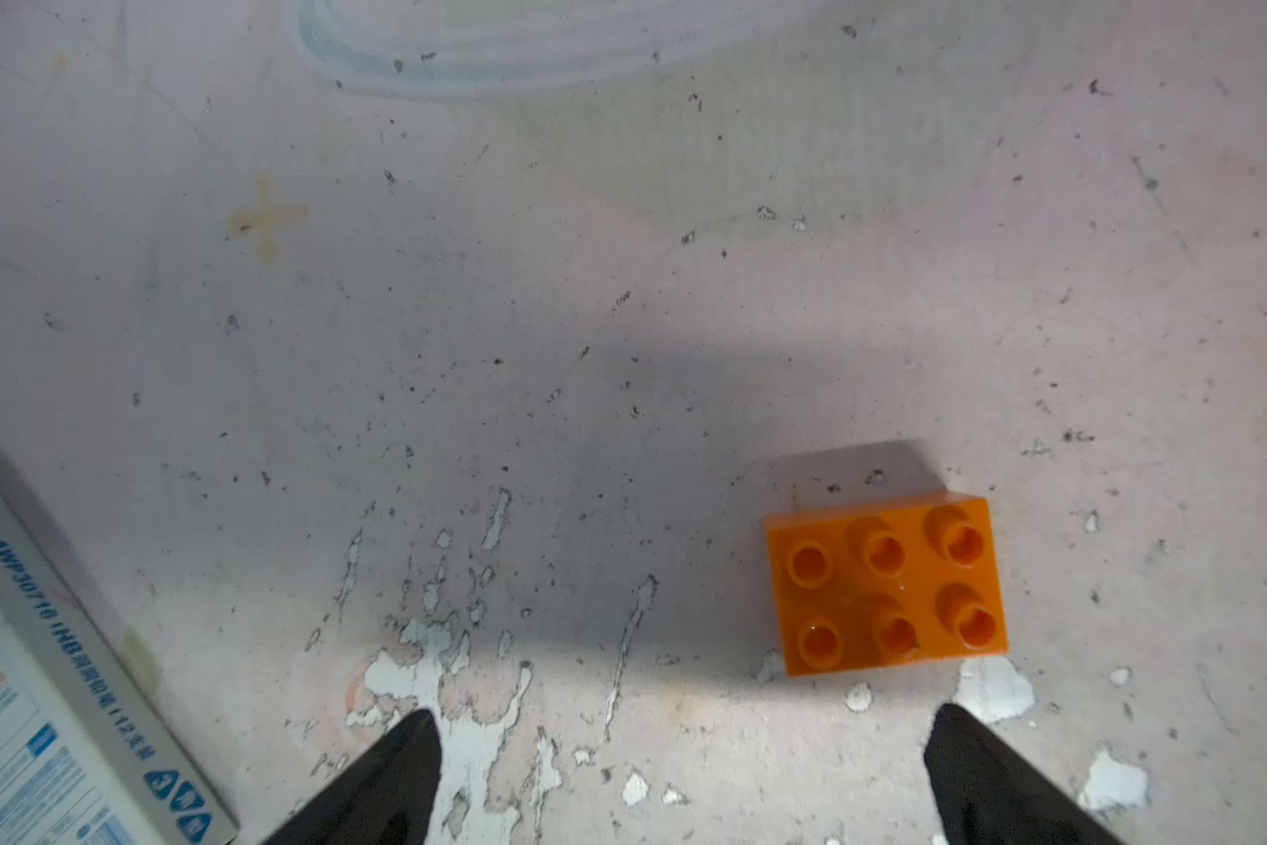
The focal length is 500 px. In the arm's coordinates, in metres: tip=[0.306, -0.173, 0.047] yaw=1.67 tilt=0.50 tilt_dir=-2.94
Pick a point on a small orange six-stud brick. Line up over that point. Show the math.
Small orange six-stud brick: pixel (886, 585)
Where the gripper would land: (693, 638)
Gap right in the picture: about 0.043 m
Gap up in the picture: about 0.019 m
Picture right, in the arm's axes = (cos(yaw), sin(yaw)) = (cos(1.67), sin(1.67)) = (-0.099, 0.995)
Picture up, in the arm's axes = (-sin(yaw), cos(yaw)) = (-0.995, -0.099)
Move = gap right * picture right + gap up * picture up = 0.043 * (-0.099, 0.995) + 0.019 * (-0.995, -0.099) = (-0.023, 0.041) m
Target = tip + move = (0.306, -0.173) + (-0.023, 0.041) = (0.283, -0.132) m
Length of the move = sqrt((-0.023)^2 + 0.041^2) = 0.047 m
Lined up before the move (within 0.02 m)? 0.047 >= 0.02, so no
